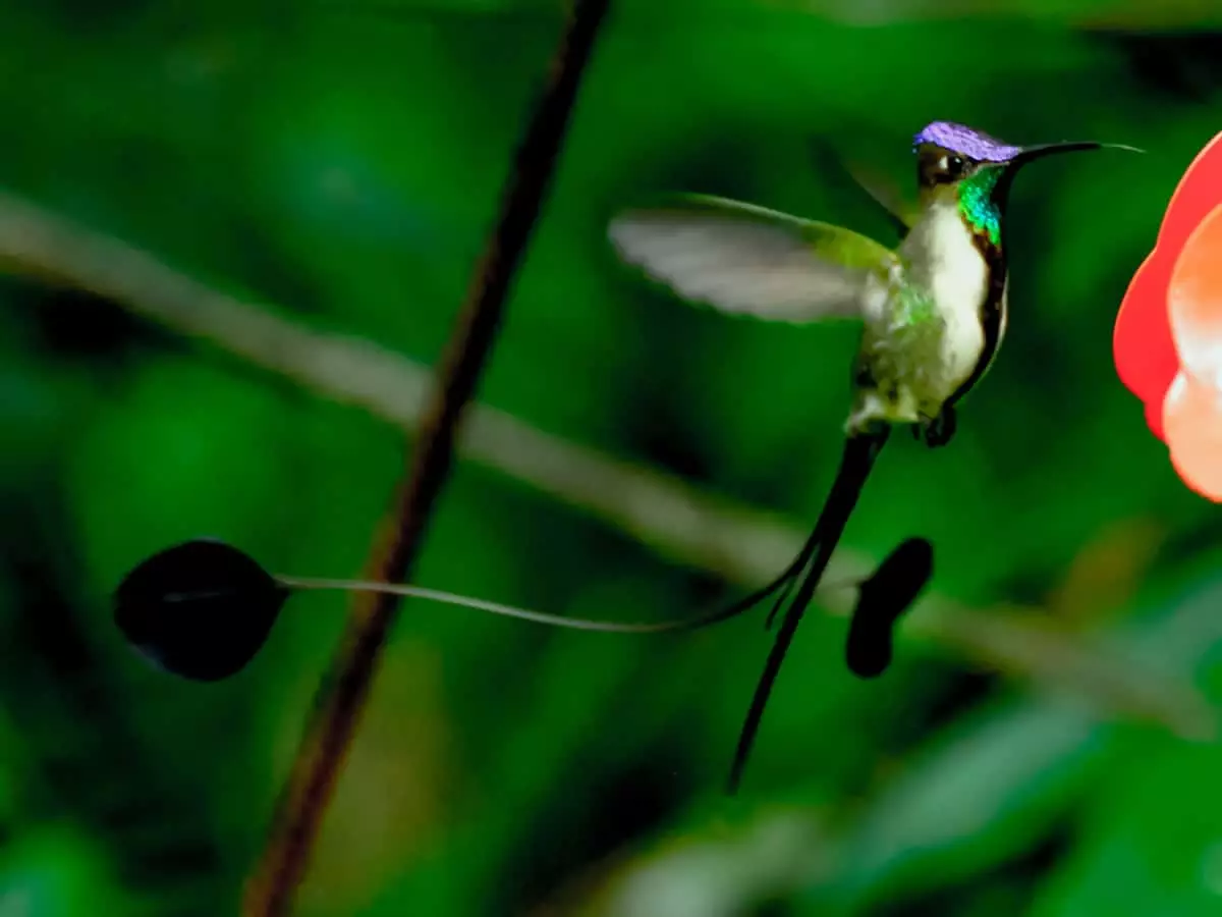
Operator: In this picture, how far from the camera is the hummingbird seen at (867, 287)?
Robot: approximately 35.3 cm
